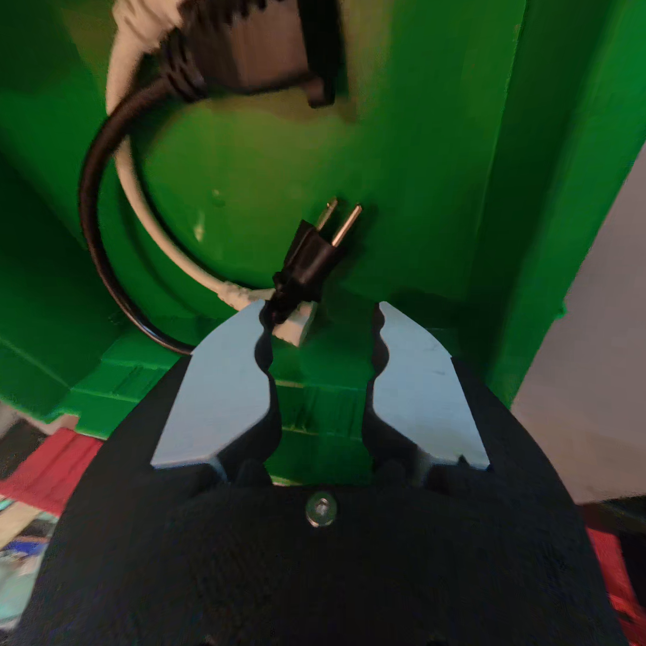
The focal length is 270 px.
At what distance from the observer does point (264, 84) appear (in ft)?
0.278

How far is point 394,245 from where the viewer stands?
0.141 metres

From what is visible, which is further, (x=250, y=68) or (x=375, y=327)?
(x=375, y=327)

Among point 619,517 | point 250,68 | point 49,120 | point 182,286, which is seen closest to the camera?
point 250,68

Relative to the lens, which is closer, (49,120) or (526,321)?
(526,321)

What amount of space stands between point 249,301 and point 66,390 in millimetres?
158

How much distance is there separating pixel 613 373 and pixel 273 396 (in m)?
0.206

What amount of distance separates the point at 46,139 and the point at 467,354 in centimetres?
25.9

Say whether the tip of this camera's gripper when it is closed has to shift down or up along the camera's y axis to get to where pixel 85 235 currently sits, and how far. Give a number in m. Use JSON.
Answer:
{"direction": "up", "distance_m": 0.042}

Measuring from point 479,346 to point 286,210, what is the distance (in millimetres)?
118

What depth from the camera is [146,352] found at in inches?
8.25

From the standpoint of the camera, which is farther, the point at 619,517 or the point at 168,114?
the point at 619,517

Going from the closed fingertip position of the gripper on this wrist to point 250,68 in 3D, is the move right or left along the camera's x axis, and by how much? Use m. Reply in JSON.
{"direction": "left", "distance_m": 0.022}

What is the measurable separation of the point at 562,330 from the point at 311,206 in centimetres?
15.4

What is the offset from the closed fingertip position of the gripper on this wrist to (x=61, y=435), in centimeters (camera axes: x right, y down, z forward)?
(-43.5, 19.7, 30.6)

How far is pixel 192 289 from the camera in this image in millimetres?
205

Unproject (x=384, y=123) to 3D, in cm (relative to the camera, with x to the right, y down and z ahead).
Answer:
(2.4, -7.9, 10.7)

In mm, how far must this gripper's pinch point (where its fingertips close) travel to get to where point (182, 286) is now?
124

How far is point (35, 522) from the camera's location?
7.773 feet

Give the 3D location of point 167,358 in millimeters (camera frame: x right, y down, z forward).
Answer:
(-116, 26, 202)

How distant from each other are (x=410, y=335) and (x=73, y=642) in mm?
101

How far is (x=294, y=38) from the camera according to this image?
0.075 m

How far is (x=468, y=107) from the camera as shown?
0.097 metres

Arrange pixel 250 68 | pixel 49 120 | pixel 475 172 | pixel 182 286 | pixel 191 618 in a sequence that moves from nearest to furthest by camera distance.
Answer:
pixel 191 618 < pixel 250 68 < pixel 475 172 < pixel 49 120 < pixel 182 286

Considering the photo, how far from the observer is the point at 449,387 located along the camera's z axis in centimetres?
8.1

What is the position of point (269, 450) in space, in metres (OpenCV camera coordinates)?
(-0.015, 0.036, 0.077)

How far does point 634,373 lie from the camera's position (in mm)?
159
